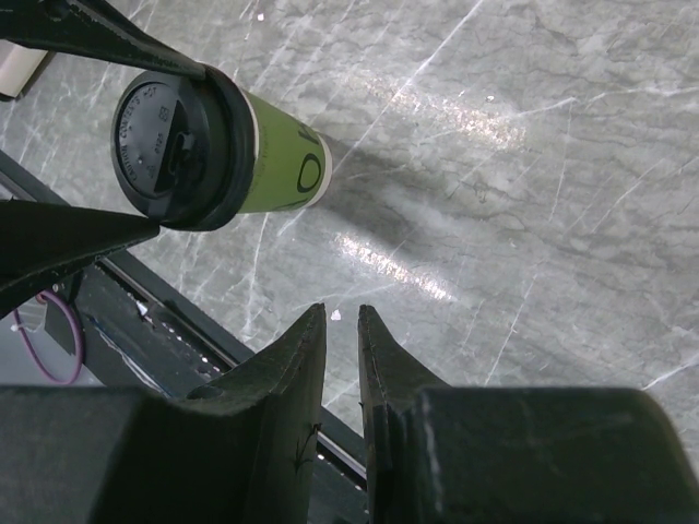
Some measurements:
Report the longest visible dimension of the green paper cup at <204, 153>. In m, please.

close to 0.136 m

